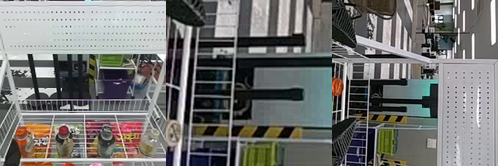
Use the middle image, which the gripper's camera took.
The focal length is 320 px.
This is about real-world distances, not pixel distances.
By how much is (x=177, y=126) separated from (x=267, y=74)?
2.05 metres

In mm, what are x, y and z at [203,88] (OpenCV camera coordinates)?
(-300, 40, 2430)

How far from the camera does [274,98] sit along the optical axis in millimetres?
1825

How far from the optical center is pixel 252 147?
1.97 meters

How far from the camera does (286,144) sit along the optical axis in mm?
2193

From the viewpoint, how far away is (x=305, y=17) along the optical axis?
5.85 m

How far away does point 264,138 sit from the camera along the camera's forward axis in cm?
225.1

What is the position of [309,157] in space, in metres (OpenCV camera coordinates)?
(0.398, 0.504, 2.122)

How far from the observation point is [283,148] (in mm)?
2191

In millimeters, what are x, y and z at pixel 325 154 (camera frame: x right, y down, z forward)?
(503, 480, 2087)

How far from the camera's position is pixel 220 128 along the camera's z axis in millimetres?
2363

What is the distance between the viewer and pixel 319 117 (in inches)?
86.58

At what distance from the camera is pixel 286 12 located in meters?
4.68
